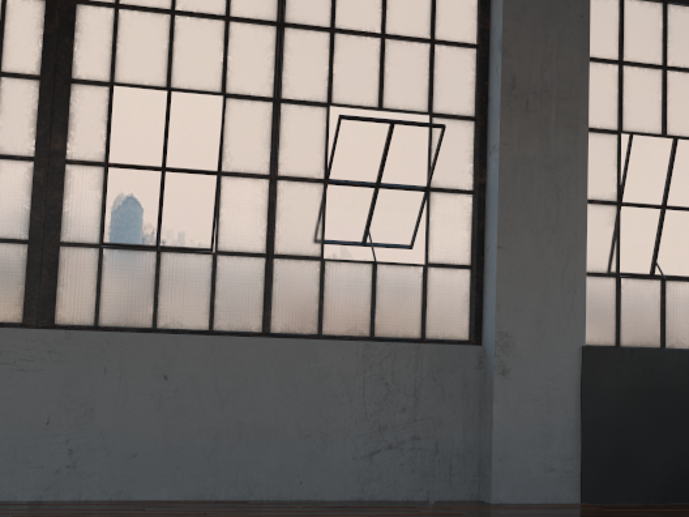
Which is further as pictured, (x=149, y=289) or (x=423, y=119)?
(x=423, y=119)

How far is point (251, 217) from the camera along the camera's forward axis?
6.61 metres

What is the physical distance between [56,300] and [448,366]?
2.20m

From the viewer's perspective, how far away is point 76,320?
6367 mm

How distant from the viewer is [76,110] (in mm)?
6463

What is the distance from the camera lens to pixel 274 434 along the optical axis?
6452 mm

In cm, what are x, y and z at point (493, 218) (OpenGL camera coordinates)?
(87, 23, -671)

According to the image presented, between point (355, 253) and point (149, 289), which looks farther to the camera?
point (355, 253)

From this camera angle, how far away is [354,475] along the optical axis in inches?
257

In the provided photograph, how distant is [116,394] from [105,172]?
1209mm

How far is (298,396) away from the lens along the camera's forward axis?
21.3ft

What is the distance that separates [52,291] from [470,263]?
2365mm

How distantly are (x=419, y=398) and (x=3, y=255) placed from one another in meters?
2.41

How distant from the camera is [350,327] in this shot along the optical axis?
6.67m

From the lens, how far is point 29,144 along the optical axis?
640 cm

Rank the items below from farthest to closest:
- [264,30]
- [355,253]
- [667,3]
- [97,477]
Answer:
[355,253] > [667,3] > [264,30] > [97,477]

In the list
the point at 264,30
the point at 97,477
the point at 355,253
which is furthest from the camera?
the point at 355,253

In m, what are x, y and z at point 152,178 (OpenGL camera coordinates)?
(-1.07, 0.45, -6.54)

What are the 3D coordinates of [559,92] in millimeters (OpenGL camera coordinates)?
(1277, 990, -6790)

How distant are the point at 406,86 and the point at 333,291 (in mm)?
1303

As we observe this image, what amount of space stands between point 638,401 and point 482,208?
147 cm

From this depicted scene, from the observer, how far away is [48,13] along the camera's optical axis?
6.45 metres

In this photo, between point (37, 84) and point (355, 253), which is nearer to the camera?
point (37, 84)
